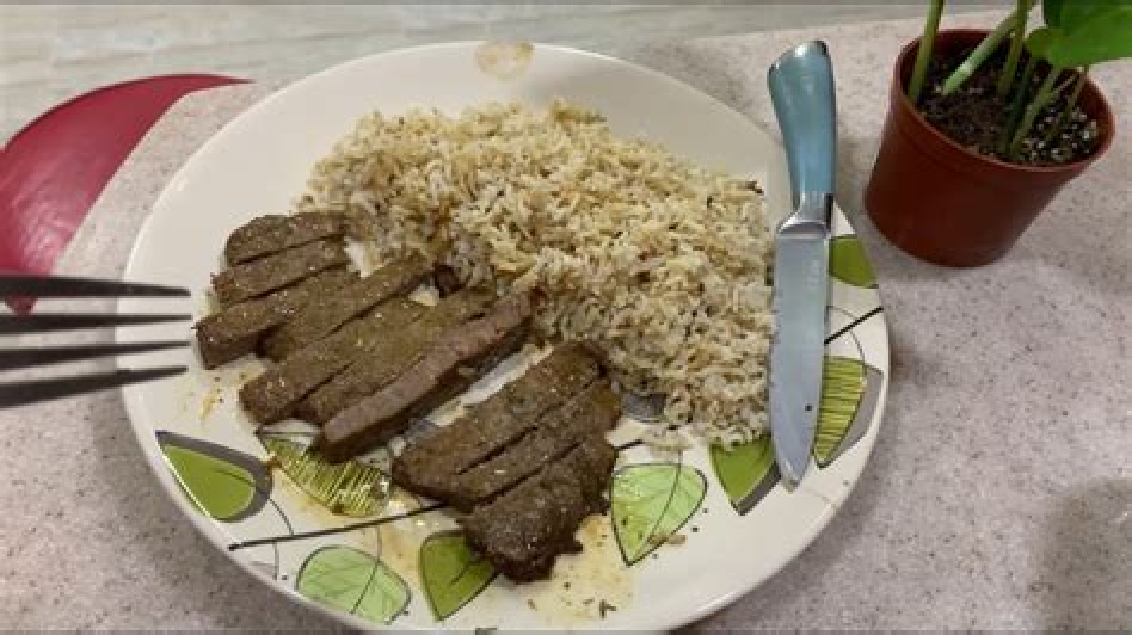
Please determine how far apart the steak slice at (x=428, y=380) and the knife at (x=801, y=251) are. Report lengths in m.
0.142 m
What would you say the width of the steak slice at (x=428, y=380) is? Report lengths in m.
0.016 m
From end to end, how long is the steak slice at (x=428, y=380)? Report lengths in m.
0.087 m
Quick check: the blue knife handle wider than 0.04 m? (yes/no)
no
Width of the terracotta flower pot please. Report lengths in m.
0.089 m
